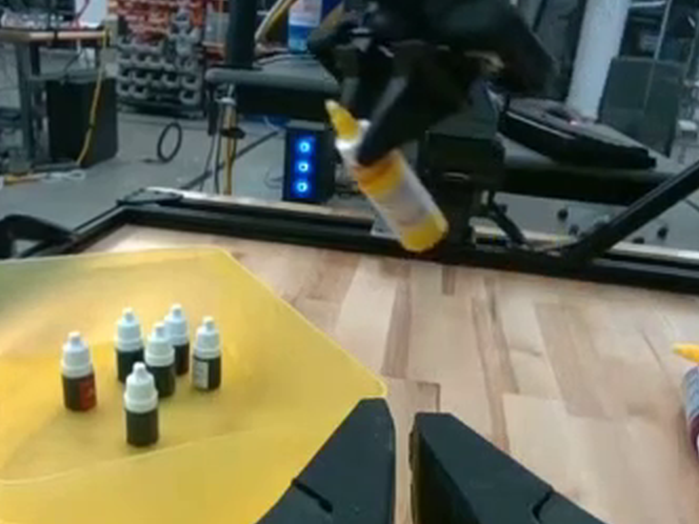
proximity winner the surface at column 603, row 373 vs the surface at column 495, row 276 ... surface at column 603, row 373
depth at the surface at column 558, row 316 (inches) ... 28.8
range to the surface at column 500, row 424 (inches) ... 21.0
the surface at column 592, row 179 depth (from camera) (inches) ... 65.2
the surface at column 394, row 388 distance from viewpoint (inches) ... 22.5
the surface at column 53, row 154 z distance from camera (inches) ... 163.9
direct distance the surface at column 394, row 388–the surface at column 603, row 373 (inches) ... 8.0
